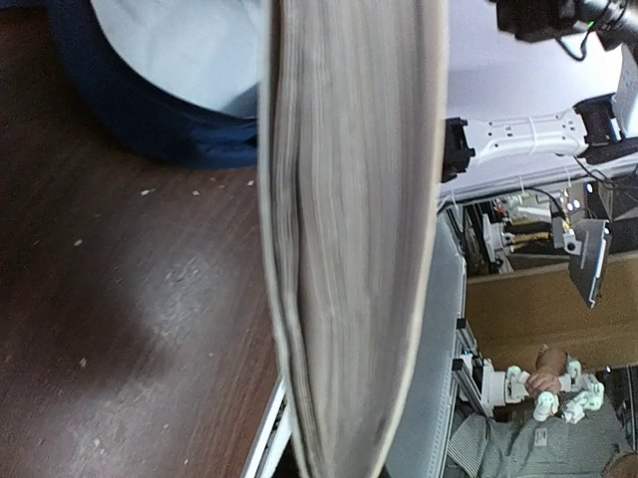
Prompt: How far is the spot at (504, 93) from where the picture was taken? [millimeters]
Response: About 566 millimetres

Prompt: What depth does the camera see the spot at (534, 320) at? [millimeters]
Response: About 2362 millimetres

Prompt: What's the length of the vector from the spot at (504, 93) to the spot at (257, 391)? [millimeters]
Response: About 676 millimetres

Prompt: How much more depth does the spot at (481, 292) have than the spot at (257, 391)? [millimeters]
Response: About 2514 millimetres

